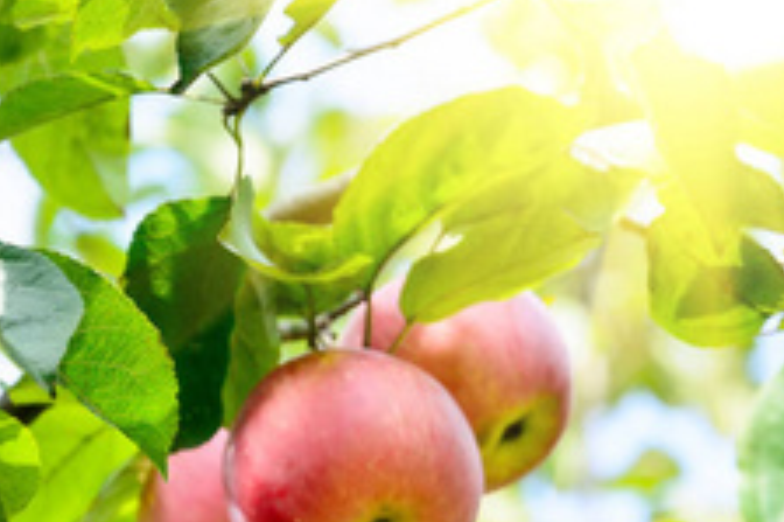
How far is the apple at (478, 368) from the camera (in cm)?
120.1
